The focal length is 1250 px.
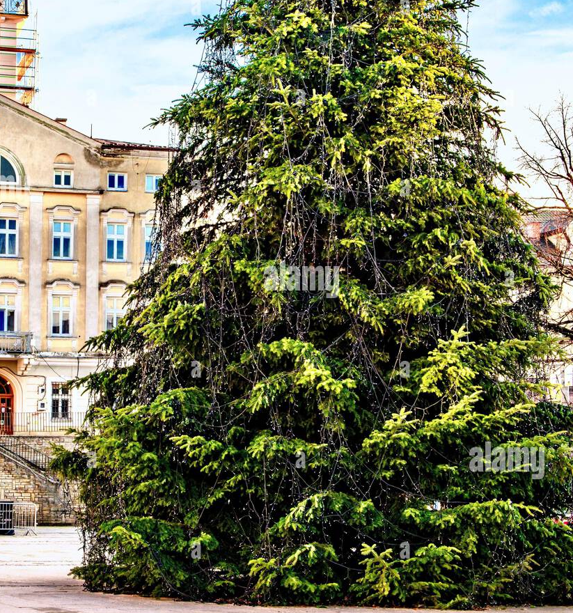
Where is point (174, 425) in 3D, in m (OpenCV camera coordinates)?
(-1.53, 1.62, 17.15)

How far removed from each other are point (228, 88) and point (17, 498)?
30.8m

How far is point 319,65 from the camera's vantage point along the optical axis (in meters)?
17.9

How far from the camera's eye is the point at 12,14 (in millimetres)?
67689

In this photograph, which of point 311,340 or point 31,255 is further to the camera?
point 31,255

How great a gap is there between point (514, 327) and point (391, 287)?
212 centimetres

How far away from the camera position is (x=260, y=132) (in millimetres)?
17689

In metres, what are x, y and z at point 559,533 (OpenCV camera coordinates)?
(3.71, 3.08, 16.99)

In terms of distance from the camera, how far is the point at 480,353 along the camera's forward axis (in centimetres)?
1714

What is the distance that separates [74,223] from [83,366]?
7.14 metres

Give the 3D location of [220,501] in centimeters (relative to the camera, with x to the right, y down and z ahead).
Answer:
(-91, 268, 1719)

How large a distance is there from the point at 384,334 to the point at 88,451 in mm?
4664

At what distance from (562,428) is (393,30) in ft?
20.6

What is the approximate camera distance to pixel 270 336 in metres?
17.3

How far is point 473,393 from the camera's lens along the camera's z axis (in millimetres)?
16763

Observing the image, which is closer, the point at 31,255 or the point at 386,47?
the point at 386,47

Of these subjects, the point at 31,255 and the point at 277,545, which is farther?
the point at 31,255

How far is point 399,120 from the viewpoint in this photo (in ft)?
58.4

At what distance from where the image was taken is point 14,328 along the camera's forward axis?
60.9 meters

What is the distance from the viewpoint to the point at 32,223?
61327mm

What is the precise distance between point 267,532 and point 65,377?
4522 cm
